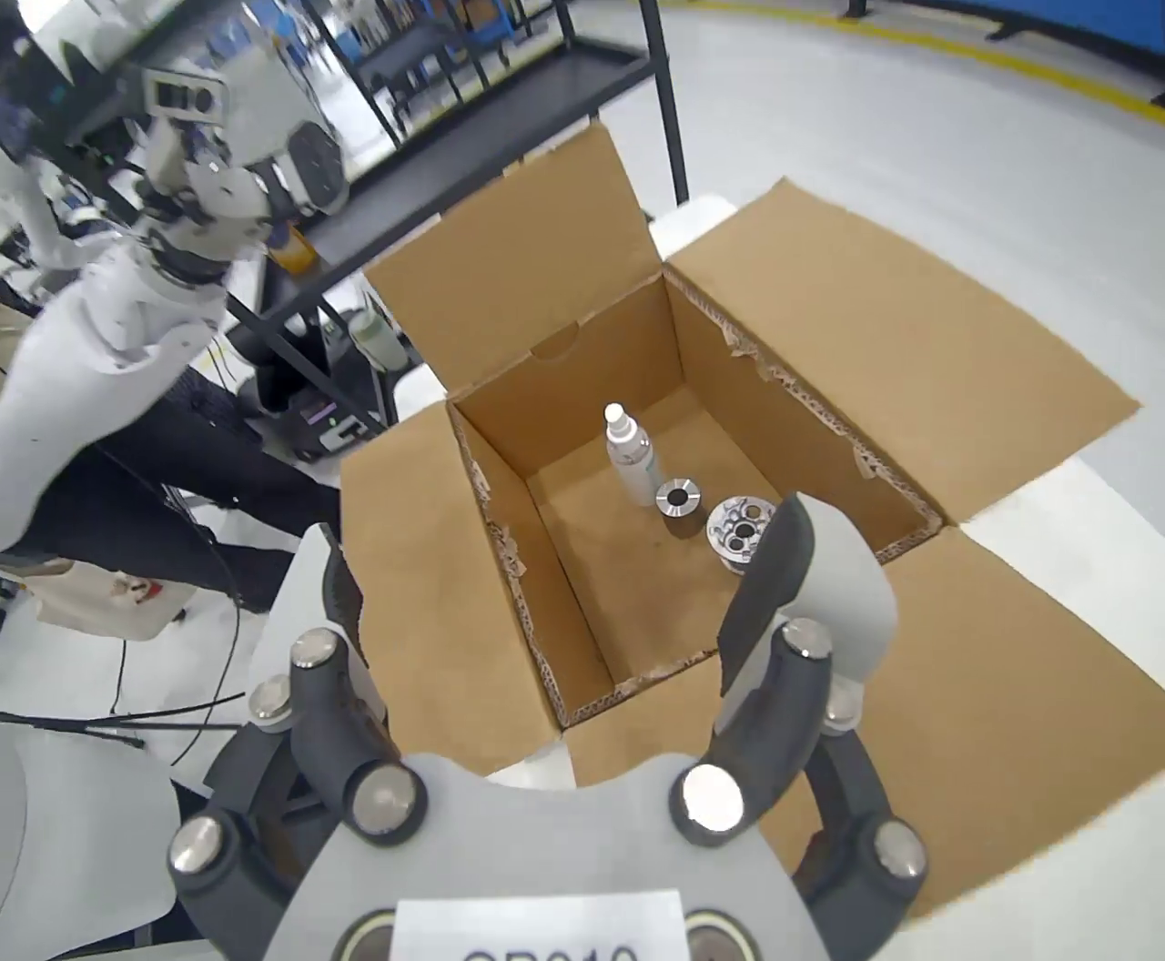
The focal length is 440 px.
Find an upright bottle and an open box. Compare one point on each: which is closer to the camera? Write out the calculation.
Upright bottle: pixel (628, 449), depth: about 36.5 cm
Open box: pixel (912, 348), depth: about 25.6 cm
Compare the depths: 25.6 < 36.5
Closer to the camera: open box
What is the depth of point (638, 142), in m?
1.905
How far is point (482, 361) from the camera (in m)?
0.405
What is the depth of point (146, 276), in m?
0.321
